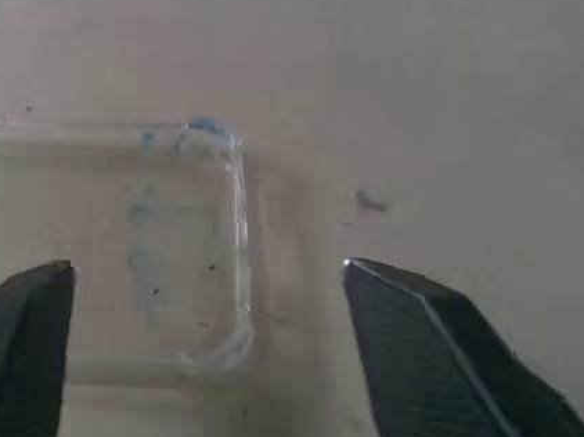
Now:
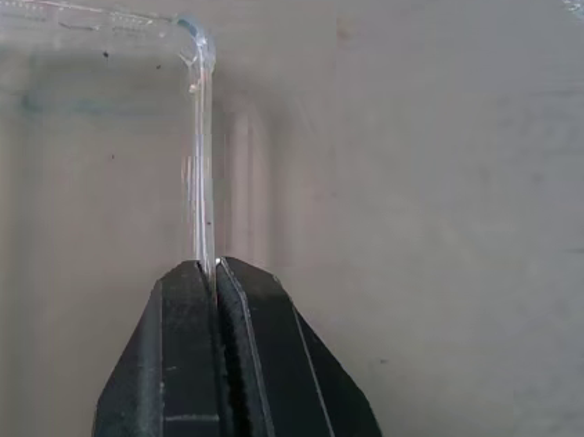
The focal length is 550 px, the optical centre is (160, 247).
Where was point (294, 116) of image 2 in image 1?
out of view
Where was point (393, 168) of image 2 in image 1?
out of view
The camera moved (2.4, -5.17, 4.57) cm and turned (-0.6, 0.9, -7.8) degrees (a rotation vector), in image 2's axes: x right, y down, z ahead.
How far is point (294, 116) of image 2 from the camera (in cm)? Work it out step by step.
In image 1: out of view, so can't triangulate
Depth by eye ≈ 12.3 cm
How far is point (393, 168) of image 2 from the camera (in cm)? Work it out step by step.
In image 1: out of view, so can't triangulate
Depth by eye ≈ 11.9 cm
